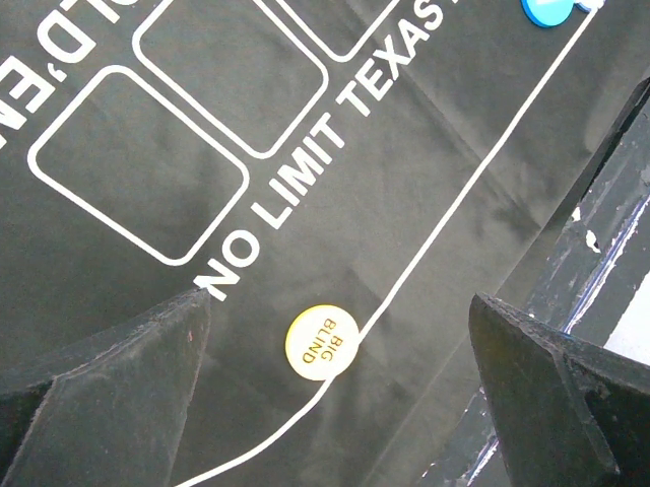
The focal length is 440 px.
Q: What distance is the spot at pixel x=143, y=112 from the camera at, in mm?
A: approximately 237 millimetres
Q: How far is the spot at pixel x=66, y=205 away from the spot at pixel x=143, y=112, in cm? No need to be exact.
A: approximately 6 centimetres
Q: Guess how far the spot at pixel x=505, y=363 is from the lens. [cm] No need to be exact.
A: approximately 11 centimetres
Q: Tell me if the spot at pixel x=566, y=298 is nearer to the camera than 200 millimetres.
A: no
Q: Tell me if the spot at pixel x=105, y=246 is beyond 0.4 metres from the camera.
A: no
